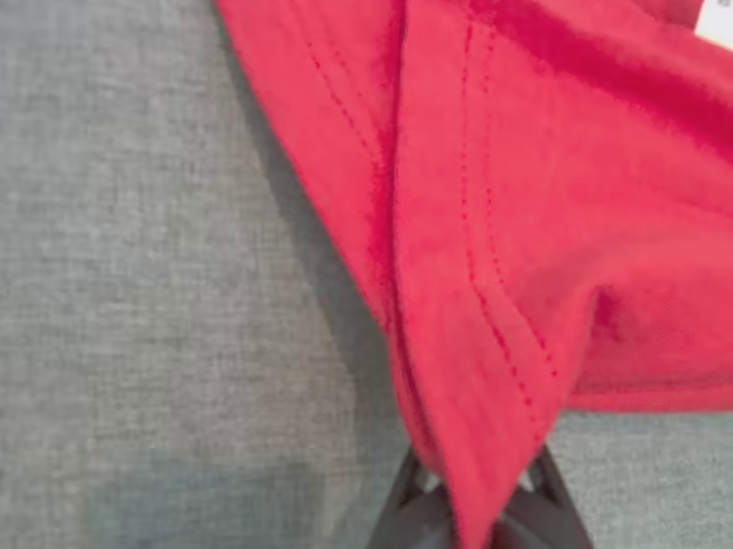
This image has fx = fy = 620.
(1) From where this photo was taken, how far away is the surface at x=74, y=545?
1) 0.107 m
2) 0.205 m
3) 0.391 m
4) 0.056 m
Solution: 1)
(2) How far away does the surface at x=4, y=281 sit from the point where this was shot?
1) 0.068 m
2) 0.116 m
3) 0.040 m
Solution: 2)
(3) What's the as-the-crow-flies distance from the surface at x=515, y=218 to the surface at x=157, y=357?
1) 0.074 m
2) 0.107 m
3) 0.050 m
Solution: 1)
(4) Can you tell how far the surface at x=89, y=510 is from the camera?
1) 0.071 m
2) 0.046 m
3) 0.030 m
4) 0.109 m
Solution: 4)
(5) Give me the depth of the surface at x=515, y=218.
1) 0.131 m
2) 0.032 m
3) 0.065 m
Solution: 1)
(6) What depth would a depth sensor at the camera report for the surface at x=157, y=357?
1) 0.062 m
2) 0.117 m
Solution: 2)
